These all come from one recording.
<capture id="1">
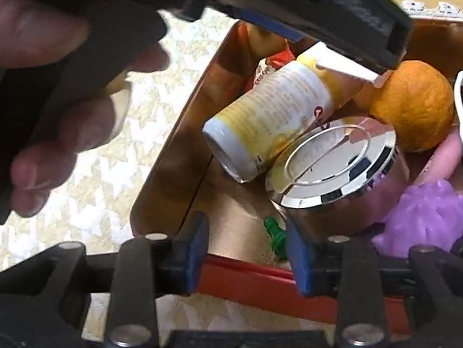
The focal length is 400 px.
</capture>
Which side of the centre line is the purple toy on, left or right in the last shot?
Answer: Right.
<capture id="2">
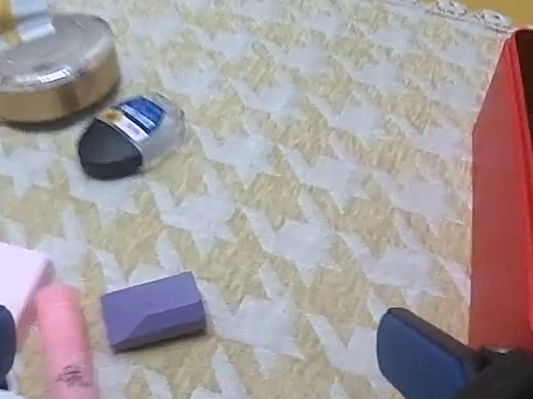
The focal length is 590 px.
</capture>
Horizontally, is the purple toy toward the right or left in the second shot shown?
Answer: Left.
